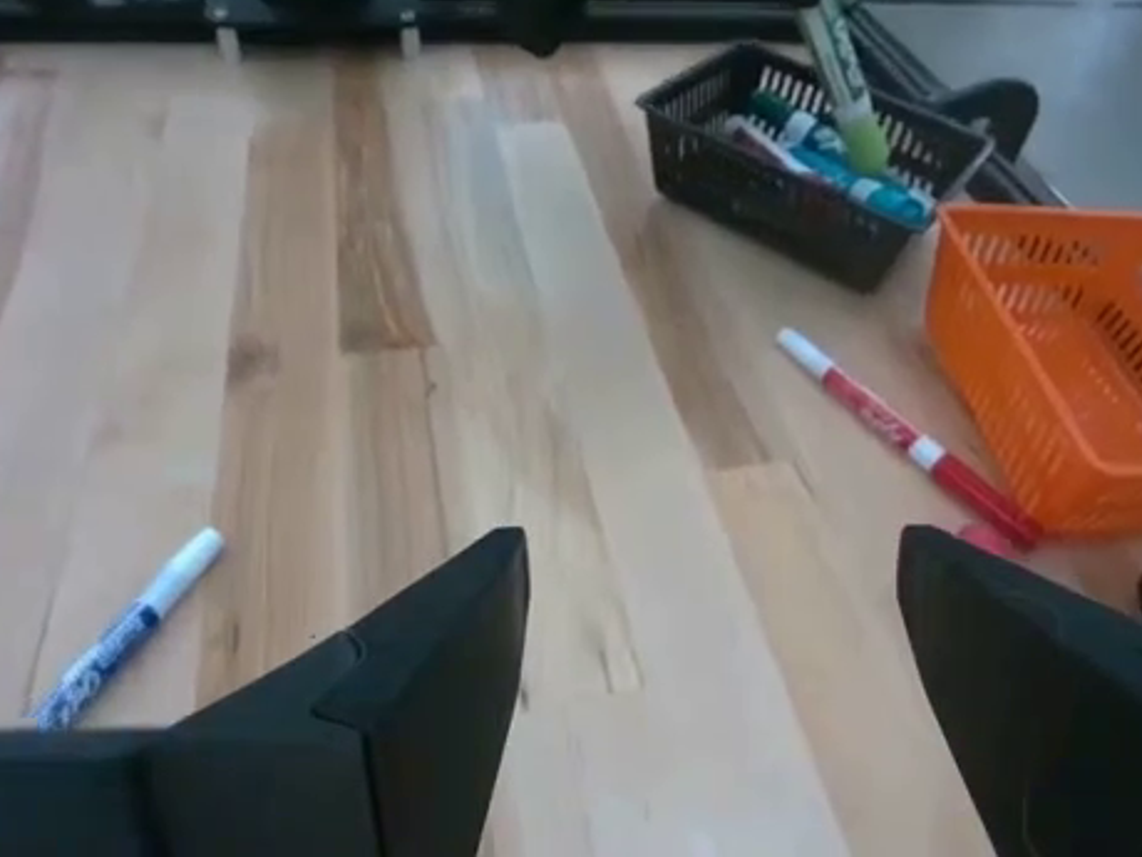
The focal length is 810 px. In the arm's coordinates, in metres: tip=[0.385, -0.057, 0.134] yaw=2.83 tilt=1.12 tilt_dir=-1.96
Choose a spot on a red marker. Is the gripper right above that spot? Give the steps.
Red marker: pixel (944, 468)
Where the gripper would land: below the image
Error right in the image ≈ 0.132 m
Error up in the image ≈ 0.140 m
Image right, in the arm's axes = (cos(yaw), sin(yaw)) = (cos(2.83), sin(2.83)) = (-0.952, 0.307)
Image up, in the arm's axes = (-sin(yaw), cos(yaw)) = (-0.307, -0.952)
Move = error right · image right + error up · image up = 0.132 · (-0.952, 0.307) + 0.140 · (-0.307, -0.952) = (-0.169, -0.093) m
Goal = tip + move = (0.385, -0.057) + (-0.169, -0.093) = (0.216, -0.150) m
Distance to move = √((-0.169)² + (-0.093)²) = 0.193 m
Lined up (within 0.02 m)? 0.193 ≥ 0.02, so no
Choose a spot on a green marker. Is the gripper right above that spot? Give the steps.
Green marker: pixel (822, 26)
Where the gripper would land: below the image
Error right in the image ≈ 0.074 m
Error up in the image ≈ 0.286 m
Image right, in the arm's axes = (cos(yaw), sin(yaw)) = (cos(2.83), sin(2.83)) = (-0.952, 0.307)
Image up, in the arm's axes = (-sin(yaw), cos(yaw)) = (-0.307, -0.952)
Move = error right · image right + error up · image up = 0.074 · (-0.952, 0.307) + 0.286 · (-0.307, -0.952) = (-0.158, -0.250) m
Goal = tip + move = (0.385, -0.057) + (-0.158, -0.250) = (0.227, -0.307) m
Distance to move = √((-0.158)² + (-0.250)²) = 0.296 m
Lined up (within 0.02 m)? 0.296 ≥ 0.02, so no
